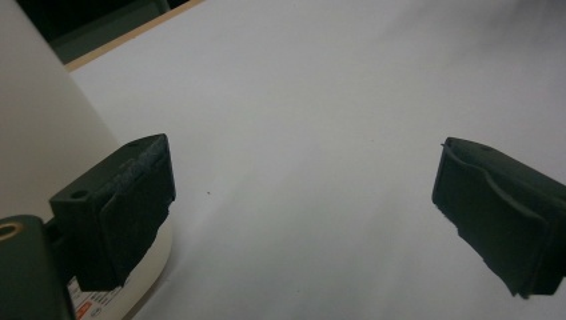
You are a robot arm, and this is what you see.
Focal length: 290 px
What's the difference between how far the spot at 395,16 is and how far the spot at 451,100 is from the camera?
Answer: Roughly 104 millimetres.
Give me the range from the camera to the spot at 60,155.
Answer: The depth is 88 millimetres.
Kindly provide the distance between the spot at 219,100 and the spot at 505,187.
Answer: Roughly 220 millimetres in a straight line.
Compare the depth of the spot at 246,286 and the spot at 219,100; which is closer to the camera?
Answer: The spot at 246,286, it seems.
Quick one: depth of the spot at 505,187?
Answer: 61 millimetres, roughly.
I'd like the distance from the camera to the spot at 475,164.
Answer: 67 millimetres, roughly.
